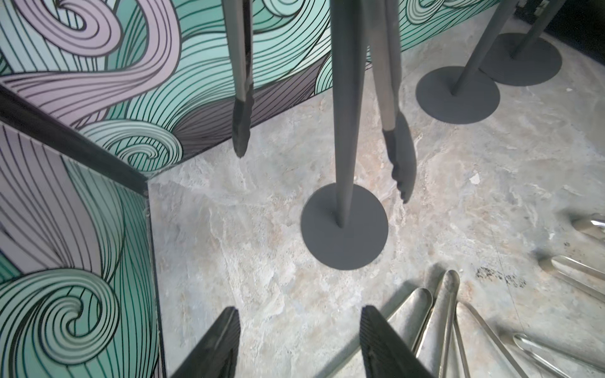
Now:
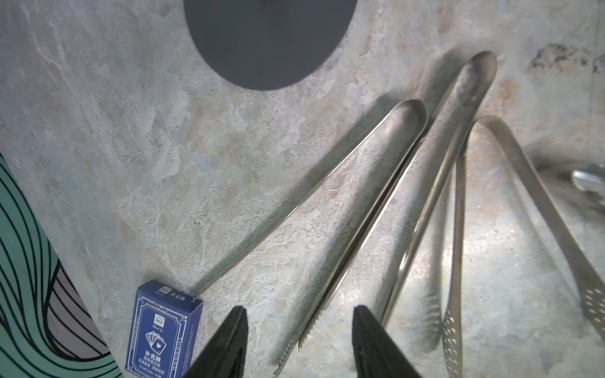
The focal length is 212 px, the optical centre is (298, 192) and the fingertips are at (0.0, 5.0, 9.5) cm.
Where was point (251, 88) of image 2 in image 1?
[333, 268]
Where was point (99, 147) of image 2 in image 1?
[231, 289]
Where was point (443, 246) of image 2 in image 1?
out of view
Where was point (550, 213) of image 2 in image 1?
[517, 364]
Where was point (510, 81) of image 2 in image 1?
[469, 282]
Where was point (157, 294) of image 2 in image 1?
out of view
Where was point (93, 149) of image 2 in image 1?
[226, 290]
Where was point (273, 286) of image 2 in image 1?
out of view
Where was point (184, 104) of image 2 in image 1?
[292, 270]
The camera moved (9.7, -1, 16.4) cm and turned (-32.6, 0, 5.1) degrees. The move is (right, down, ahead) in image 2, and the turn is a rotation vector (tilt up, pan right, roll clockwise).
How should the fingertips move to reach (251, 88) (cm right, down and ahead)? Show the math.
Match in image 1: (333, 268)
Lens distortion: small
Corrected for the turn = (333, 268) rotated by (32.6, 0, -5.1) degrees = (333, 140)
Parallax in x = 333 − 251 = 82 px
Pixels from centre = 333 − 298 = 35 px
Depth = (focal length × move right − pixels from centre × move ahead) / parallax = (212 × 9.7 − 35 × 16.4) / 82 = (2056.4 − 574) / 82 = 1482.4 / 82 = 18.1 cm
Right of the camera ≈ -4.0 cm
Down from the camera ≈ -8.3 cm
From the fingertips = (right, down, depth) − fingertips = (-4.0, -8.3, 18.1) − (0.0, 5.0, 9.5) = (-4.0, -13.3, 8.6) cm
Between the fingers? no
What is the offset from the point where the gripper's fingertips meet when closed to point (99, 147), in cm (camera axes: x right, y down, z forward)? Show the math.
Match in image 1: (231, 289)
Lens distortion: small
Corrected for the turn = (231, 289) rotated by (32.6, 0, -5.1) degrees = (240, 167)
Parallax in x = 240 − 99 = 141 px
Pixels from centre = 240 − 298 = -58 px
Depth = (focal length × move right − pixels from centre × move ahead) / parallax = (212 × 9.7 − (-58) × 16.4) / 141 = (2056.4 − (-951.2)) / 141 = 3007.6 / 141 = 21.3 cm
Right of the camera ≈ -20.0 cm
Down from the camera ≈ -4.3 cm
From the fingertips = (right, down, depth) − fingertips = (-20.0, -4.3, 21.3) − (0.0, 5.0, 9.5) = (-20.0, -9.3, 11.8) cm
Between the fingers? no
